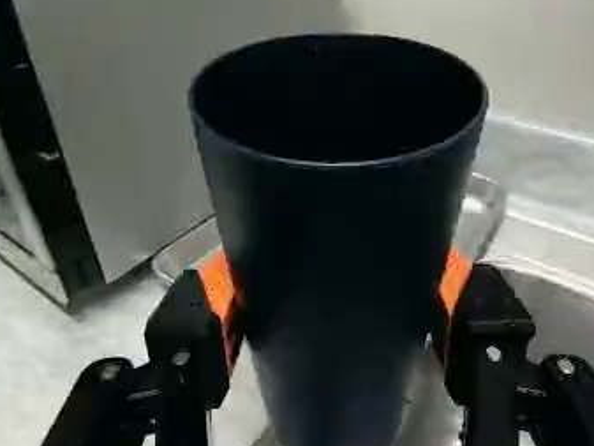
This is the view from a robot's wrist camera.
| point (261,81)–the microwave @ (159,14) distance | 8.1 inches. |
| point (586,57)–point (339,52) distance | 15.8 inches. |
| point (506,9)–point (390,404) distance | 17.3 inches. |
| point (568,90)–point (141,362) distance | 19.0 inches. |
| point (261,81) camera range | 5.2 inches. |
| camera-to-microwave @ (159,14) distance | 11.4 inches. |
